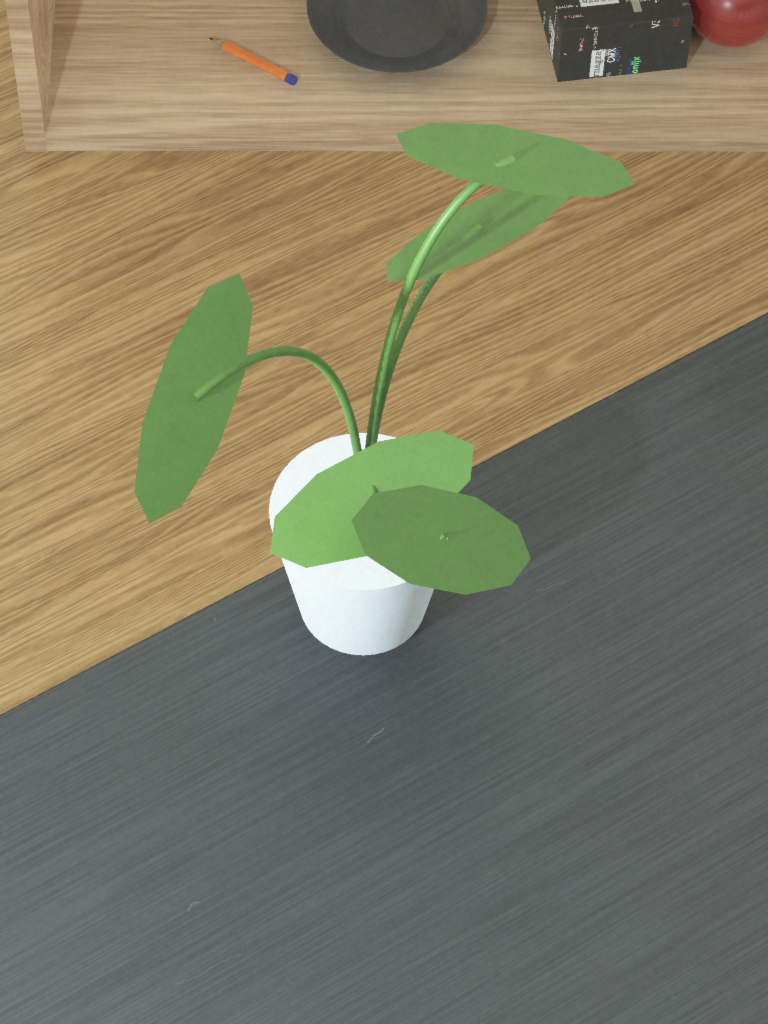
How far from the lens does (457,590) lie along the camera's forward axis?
1.165 m

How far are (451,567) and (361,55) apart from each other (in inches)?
53.21

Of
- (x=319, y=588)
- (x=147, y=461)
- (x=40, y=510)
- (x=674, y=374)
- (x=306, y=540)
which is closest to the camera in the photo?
(x=147, y=461)

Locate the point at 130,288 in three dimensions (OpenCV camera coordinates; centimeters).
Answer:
(-20.6, -18.2, 234.2)

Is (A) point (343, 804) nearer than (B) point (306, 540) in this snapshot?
No

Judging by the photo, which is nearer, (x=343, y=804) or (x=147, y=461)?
(x=147, y=461)

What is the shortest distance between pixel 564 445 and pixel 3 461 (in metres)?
0.953

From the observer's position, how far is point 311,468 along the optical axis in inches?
50.05

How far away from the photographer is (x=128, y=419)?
7.443 ft

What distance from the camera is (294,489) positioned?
1.265m

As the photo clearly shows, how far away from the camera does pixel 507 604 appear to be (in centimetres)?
132.1

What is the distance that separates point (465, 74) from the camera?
2.453 m

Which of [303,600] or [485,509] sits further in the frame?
[303,600]

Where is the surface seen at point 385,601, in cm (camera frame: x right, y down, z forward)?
(0.1, 3.9, 125.1)

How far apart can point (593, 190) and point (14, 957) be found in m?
0.408

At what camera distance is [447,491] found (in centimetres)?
116.1

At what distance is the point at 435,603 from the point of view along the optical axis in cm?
132.1

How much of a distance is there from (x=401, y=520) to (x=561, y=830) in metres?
0.189

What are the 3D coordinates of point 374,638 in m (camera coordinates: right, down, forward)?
(-0.004, 0.057, 1.288)

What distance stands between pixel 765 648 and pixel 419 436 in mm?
223

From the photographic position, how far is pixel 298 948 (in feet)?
4.014

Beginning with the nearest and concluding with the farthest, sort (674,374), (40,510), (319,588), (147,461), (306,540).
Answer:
1. (147,461)
2. (306,540)
3. (319,588)
4. (674,374)
5. (40,510)

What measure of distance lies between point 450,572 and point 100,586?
104.8 centimetres
